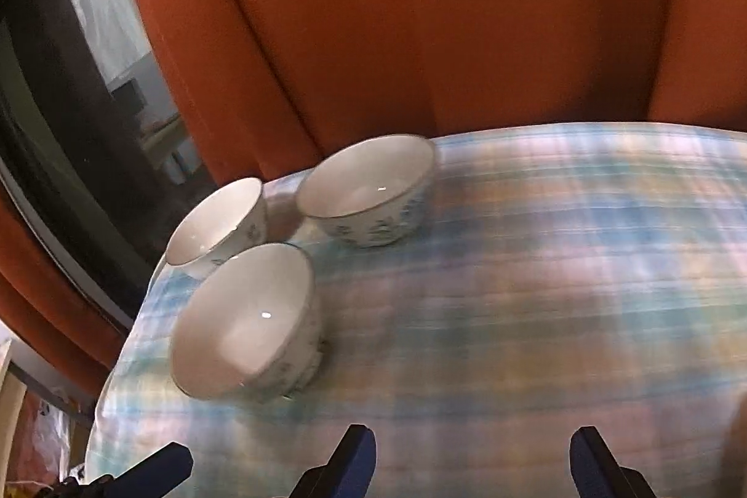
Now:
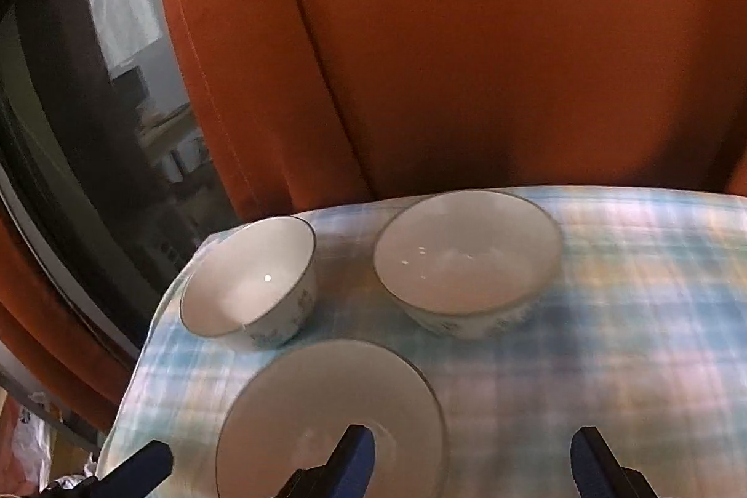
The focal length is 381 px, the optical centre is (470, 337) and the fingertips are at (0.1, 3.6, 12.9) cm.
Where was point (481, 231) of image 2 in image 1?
[386, 167]
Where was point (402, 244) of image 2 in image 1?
[323, 184]
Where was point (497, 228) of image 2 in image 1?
[396, 163]
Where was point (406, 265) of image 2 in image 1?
[326, 199]
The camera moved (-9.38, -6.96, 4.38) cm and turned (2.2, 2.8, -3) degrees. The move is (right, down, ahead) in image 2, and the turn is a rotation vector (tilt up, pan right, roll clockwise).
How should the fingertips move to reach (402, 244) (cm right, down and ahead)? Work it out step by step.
In image 1: (323, 184)
Lens distortion: too large to triangulate
Estimated depth ≈ 26.4 cm
Right of the camera ≈ -4.9 cm
Down from the camera ≈ -6.6 cm
From the fingertips = (right, down, depth) - fingertips = (-4.9, -6.6, 26.4) - (0.1, 3.6, 12.9) = (-5.0, -10.2, 13.5) cm
Would closing now pinch that exact spot? no
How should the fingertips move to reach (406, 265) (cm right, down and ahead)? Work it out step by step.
In image 1: (326, 199)
Lens distortion: too large to triangulate
Estimated depth ≈ 26.7 cm
Right of the camera = (x - centre x) * depth / focal length = (406 - 470) * 26.7 / 381 = -4.5 cm
Down from the camera = (y - centre y) * depth / focal length = (265 - 337) * 26.7 / 381 = -5.0 cm
From the fingertips = (right, down, depth) - fingertips = (-4.5, -5.0, 26.7) - (0.1, 3.6, 12.9) = (-4.6, -8.6, 13.8) cm
Would closing now pinch that exact spot? no
